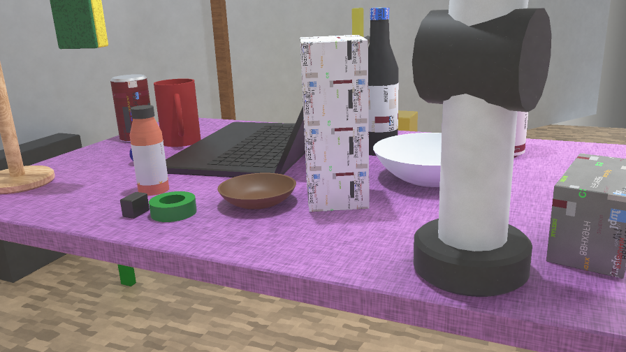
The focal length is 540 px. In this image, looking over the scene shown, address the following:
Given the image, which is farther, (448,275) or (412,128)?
(412,128)

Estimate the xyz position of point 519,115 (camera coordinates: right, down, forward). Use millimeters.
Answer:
(312, -91, 821)

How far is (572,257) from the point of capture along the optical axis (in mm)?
513

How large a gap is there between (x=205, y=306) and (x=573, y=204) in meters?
1.898

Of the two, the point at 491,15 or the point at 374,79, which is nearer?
the point at 491,15

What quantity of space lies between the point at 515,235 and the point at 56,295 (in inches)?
89.95

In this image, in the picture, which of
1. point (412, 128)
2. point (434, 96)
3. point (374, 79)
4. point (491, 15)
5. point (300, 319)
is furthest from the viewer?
point (412, 128)

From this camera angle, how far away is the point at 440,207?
49.8 cm

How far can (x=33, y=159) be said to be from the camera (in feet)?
8.145

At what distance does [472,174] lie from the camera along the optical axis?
18.12 inches

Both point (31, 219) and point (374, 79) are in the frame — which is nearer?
point (31, 219)

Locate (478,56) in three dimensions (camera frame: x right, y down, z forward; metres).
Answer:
(0.128, -0.092, 0.419)

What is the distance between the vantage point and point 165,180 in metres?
0.762

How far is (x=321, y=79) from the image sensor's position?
2.040 ft

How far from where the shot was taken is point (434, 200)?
693mm

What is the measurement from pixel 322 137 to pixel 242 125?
47.3 centimetres

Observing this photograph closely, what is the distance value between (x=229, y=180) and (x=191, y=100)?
0.314 meters

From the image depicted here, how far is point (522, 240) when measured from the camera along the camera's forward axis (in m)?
0.497

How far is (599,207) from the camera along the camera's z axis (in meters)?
0.486

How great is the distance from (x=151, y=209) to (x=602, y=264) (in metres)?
0.497

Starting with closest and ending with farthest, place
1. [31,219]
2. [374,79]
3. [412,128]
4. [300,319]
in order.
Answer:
[31,219]
[374,79]
[300,319]
[412,128]

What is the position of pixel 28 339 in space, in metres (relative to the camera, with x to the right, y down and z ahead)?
(-1.063, 0.613, 2.033)

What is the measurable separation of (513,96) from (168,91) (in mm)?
688
